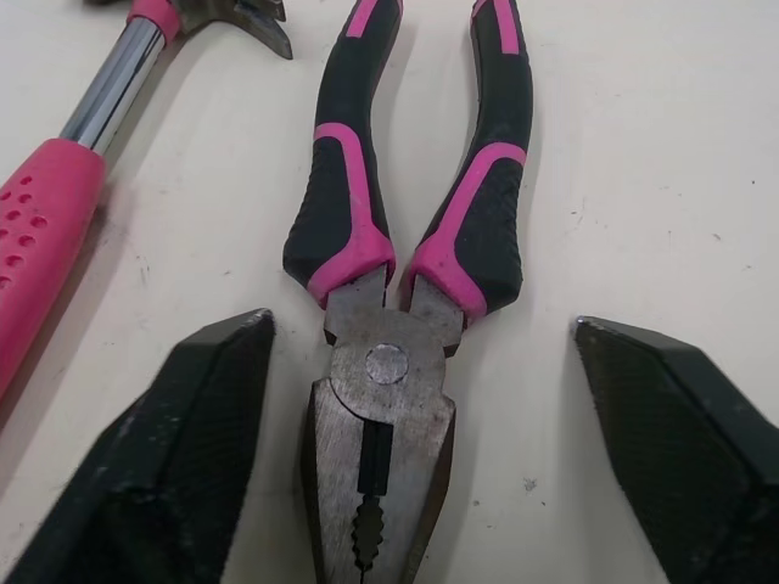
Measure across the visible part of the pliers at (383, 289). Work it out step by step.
True size ≈ 4.1 cm
Opposite edges: (303, 284), (515, 298)
Apparent size = √((515 − 303)² + (298 − 284)²) = 212 px
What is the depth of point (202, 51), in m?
0.135
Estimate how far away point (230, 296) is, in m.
0.105
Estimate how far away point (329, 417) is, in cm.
7.8
